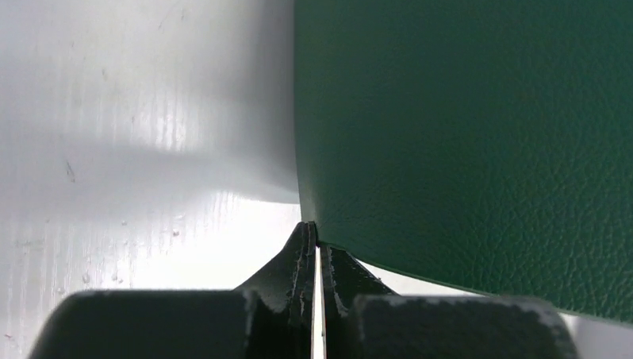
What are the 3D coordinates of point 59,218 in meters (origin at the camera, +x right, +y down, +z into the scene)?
(-0.114, 0.018, 0.153)

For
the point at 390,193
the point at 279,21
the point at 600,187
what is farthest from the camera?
the point at 279,21

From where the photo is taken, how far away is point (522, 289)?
0.324 feet

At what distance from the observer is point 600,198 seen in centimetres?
9.0

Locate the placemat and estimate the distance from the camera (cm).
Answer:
(473,136), 10.5 cm

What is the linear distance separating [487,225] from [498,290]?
0.020 meters

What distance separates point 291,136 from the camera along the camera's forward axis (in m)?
0.217

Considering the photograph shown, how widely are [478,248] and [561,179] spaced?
0.098 ft

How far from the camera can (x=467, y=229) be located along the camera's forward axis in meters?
0.106

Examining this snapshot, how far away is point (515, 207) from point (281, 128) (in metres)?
0.144

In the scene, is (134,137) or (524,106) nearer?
(524,106)

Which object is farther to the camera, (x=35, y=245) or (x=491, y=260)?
(x=35, y=245)

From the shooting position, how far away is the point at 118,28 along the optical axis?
15.5 centimetres

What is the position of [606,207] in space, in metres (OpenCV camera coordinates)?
(0.077, 0.007, 0.089)

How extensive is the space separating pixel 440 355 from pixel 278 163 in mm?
193

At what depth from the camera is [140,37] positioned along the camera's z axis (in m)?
0.161

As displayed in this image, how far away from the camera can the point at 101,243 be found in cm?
16.5

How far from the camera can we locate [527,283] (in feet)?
0.321
